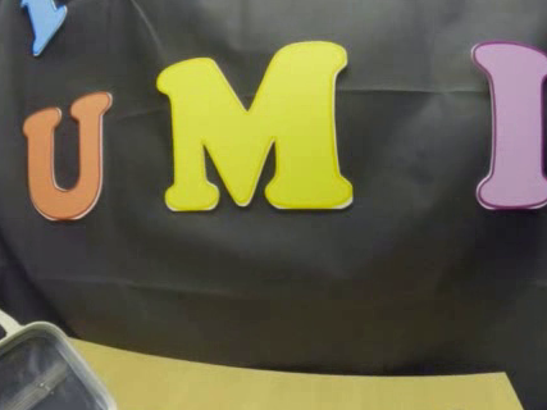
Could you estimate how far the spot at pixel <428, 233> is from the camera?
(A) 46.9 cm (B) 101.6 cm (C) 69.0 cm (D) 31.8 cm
C

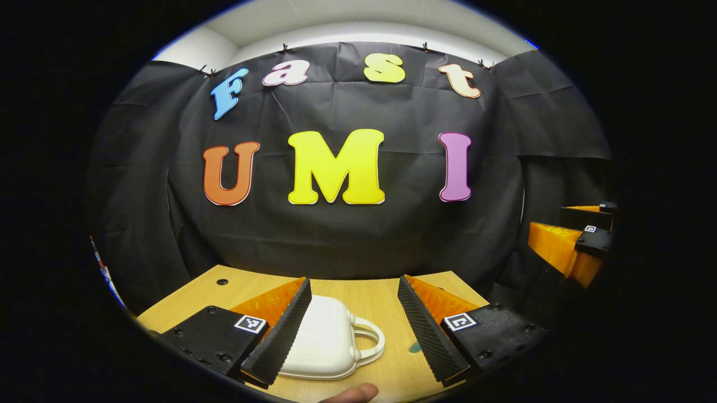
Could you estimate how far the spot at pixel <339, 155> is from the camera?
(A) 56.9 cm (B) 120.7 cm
A

